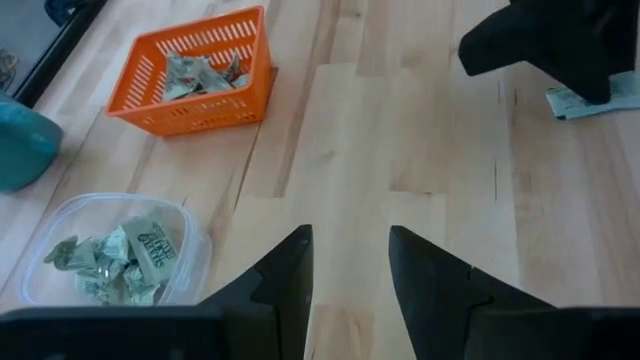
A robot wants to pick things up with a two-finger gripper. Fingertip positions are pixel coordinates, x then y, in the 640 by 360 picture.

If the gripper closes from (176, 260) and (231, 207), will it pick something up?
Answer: No

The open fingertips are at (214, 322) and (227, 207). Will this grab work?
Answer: No

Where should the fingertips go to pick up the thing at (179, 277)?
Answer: [[189, 323], [207, 210]]

